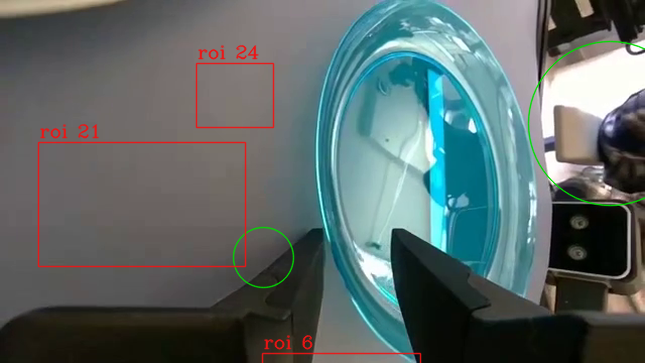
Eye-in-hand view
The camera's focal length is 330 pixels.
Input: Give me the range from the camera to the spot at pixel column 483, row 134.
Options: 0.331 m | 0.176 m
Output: 0.176 m
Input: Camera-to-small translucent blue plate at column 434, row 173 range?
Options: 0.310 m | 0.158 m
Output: 0.158 m
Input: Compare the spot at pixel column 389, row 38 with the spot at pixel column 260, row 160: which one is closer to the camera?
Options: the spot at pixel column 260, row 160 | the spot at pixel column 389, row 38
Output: the spot at pixel column 260, row 160
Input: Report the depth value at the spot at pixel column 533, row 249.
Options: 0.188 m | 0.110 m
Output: 0.188 m
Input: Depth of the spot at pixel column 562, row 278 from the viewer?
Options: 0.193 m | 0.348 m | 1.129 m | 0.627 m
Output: 0.193 m
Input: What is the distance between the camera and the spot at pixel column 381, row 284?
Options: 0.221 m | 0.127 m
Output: 0.127 m
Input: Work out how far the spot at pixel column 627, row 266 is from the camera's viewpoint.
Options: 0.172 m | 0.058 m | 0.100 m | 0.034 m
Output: 0.172 m
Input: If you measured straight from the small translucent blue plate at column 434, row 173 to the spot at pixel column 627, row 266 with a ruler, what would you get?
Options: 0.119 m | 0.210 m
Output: 0.119 m
